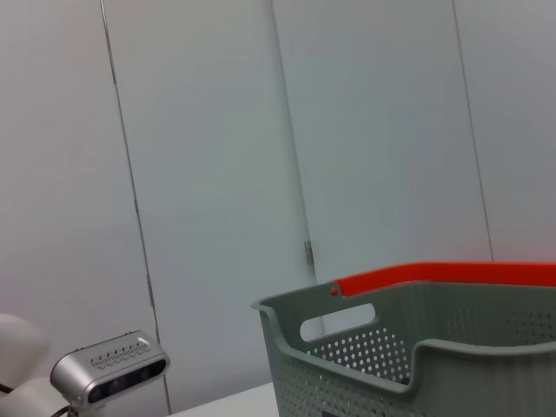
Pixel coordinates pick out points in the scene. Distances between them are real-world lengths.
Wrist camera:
- dist the spot at pixel (27,97) to the spot at pixel (480,105): 651 mm
- depth order the spot at pixel (460,381) vs the spot at pixel (480,105) - farther: the spot at pixel (480,105)
- distance from camera to the spot at pixel (31,157): 812 mm
- estimated 3D distance, the spot at pixel (460,381) to the spot at pixel (31,157): 718 mm
- distance camera to the spot at pixel (36,228): 815 mm
- dist the spot at pixel (36,228) to the spot at pixel (164,333): 262 mm
- depth to the spot at pixel (69,37): 831 mm
- measured depth of the spot at pixel (27,97): 810 mm
